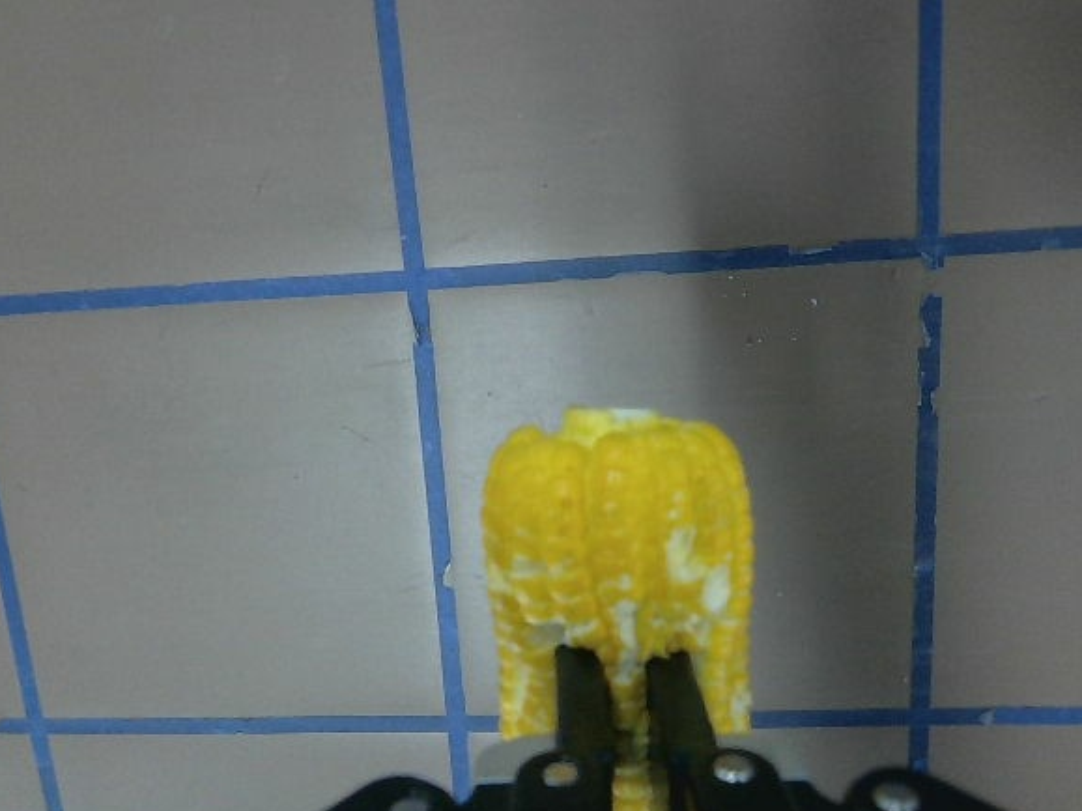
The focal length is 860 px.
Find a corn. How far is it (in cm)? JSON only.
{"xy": [619, 554], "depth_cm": 14.5}
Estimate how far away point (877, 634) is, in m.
0.433
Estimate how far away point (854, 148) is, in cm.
38.3
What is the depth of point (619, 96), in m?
0.386
